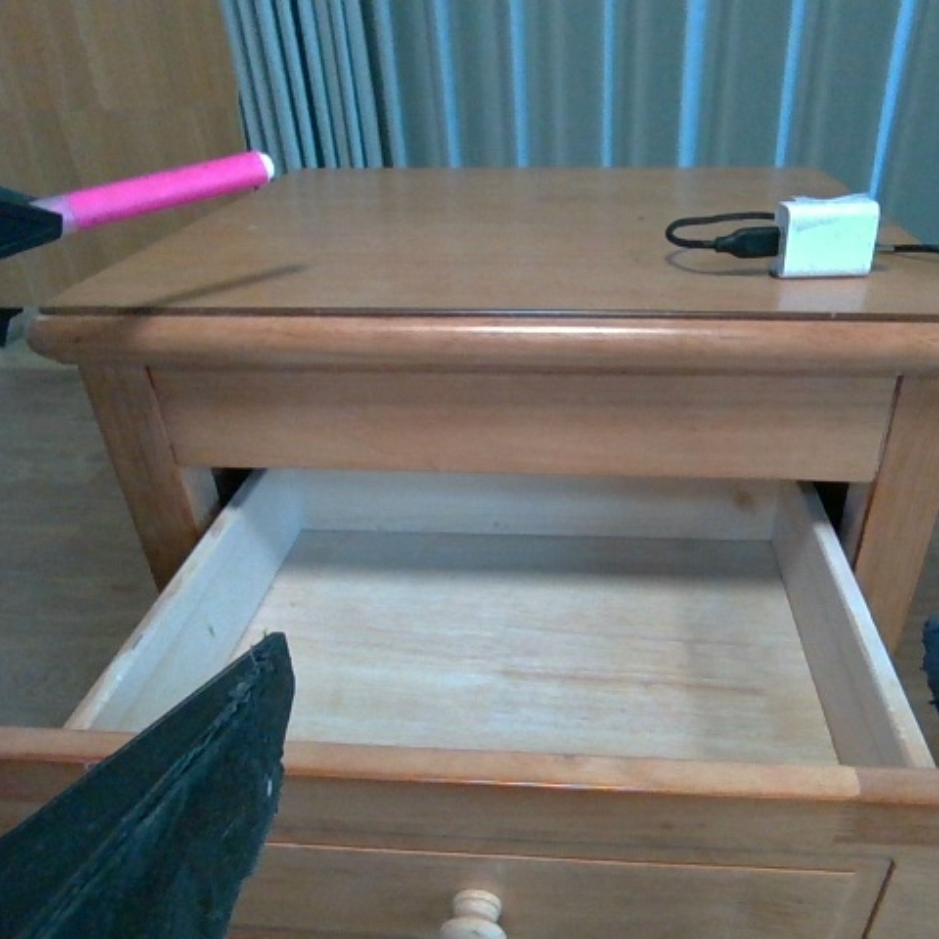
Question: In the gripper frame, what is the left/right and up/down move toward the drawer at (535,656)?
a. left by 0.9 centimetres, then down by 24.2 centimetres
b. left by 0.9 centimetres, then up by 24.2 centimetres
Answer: a

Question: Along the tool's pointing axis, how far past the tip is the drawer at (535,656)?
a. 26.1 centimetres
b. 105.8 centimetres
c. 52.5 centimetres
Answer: a

